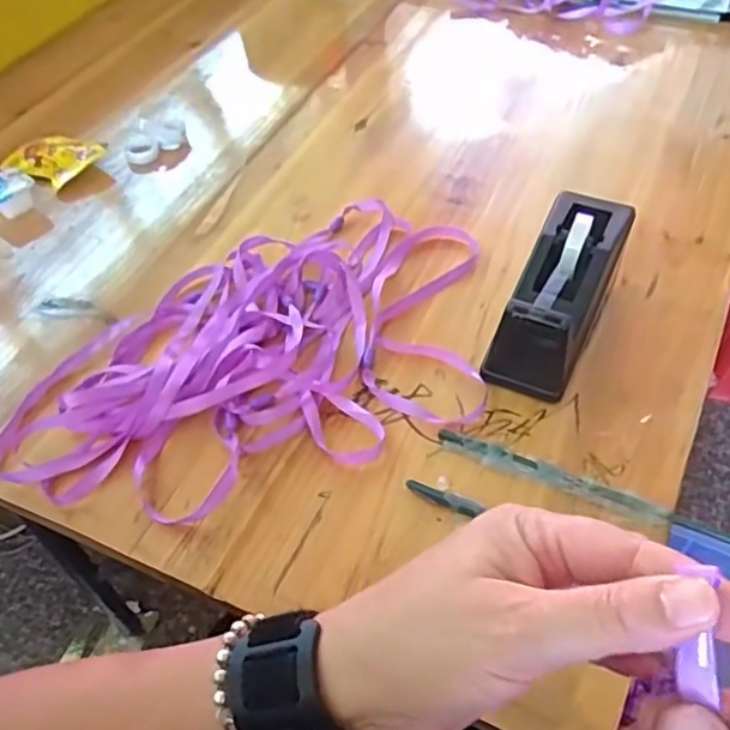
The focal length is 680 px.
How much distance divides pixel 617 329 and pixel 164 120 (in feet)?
1.674

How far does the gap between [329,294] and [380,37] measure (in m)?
0.490

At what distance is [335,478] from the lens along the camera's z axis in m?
0.447

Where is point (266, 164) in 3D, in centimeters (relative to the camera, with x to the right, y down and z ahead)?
(-9.8, -19.2, 71.3)

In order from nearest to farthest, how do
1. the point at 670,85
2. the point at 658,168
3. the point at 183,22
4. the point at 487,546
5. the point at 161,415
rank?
the point at 487,546, the point at 161,415, the point at 658,168, the point at 670,85, the point at 183,22

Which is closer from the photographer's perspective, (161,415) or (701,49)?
(161,415)

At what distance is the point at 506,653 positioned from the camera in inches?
7.59

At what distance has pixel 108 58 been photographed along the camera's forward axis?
2.946ft

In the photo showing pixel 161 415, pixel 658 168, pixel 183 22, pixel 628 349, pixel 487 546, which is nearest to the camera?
pixel 487 546

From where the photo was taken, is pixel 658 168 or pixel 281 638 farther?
pixel 658 168

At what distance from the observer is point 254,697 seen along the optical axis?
0.213m

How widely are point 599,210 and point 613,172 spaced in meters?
0.174

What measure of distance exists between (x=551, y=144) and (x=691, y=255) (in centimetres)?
19.0

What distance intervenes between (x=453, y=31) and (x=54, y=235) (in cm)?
55.9

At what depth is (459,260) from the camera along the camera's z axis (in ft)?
1.953

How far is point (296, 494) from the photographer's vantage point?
0.441 meters

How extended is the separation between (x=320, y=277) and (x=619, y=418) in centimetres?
26.0

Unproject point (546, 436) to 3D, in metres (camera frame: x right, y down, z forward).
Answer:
(0.123, 0.052, 0.466)

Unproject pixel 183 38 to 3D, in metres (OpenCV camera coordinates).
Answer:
(-0.232, -0.406, 0.938)

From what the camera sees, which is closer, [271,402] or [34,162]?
[271,402]

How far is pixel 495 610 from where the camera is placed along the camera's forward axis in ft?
0.641

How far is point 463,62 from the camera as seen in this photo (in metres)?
0.851

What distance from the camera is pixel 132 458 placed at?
452 millimetres
